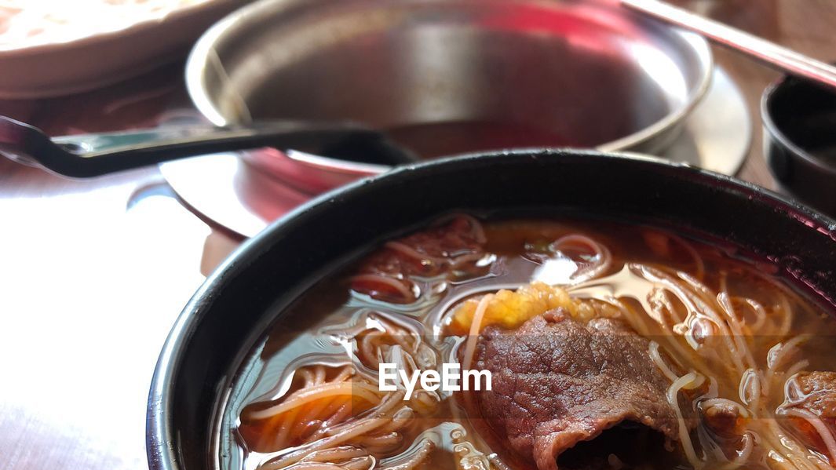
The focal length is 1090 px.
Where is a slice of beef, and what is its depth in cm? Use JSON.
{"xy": [573, 393], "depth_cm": 24.9}
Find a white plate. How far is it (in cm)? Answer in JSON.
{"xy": [273, 196], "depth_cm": 35.4}
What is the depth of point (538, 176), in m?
0.291
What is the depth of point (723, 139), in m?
0.386
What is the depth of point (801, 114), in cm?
37.5
